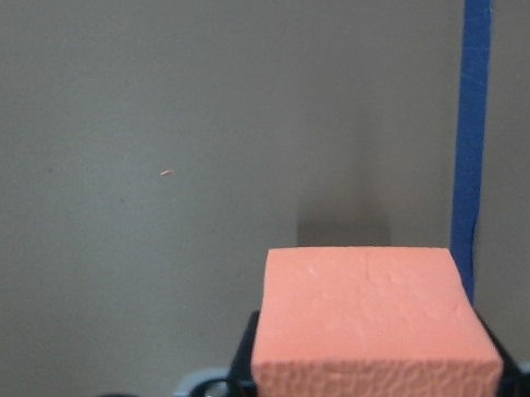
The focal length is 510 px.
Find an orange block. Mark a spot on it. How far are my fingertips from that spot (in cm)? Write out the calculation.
Where the fingertips would meet: pixel (362, 335), depth: about 16.0 cm
Orange block: pixel (370, 330), depth: about 12.5 cm
Forward = object depth - fingertip depth = 12.5 - 16.0 = -3.5 cm
Right of the fingertips: about -0.1 cm
Down from the fingertips: about -1.4 cm
Straight-line distance = sqrt(forward^2 + right^2 + down^2) = sqrt((-3.5)^2 + (-0.1)^2 + (-1.4)^2) = 3.8 cm
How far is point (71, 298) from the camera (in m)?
0.19
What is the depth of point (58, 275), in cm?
18.9
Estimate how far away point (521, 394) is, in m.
0.10
